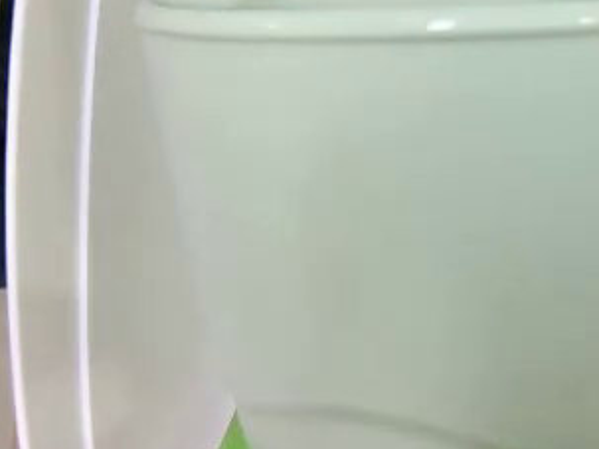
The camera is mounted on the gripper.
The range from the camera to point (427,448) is 0.071 m.
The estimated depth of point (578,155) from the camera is 0.054 m.
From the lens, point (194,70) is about 0.061 m away.
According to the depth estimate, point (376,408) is 0.070 m from the camera.
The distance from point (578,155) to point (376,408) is 0.032 m.
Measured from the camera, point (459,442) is 0.070 m away.
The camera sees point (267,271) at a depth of 0.067 m.
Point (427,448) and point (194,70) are 0.044 m apart.
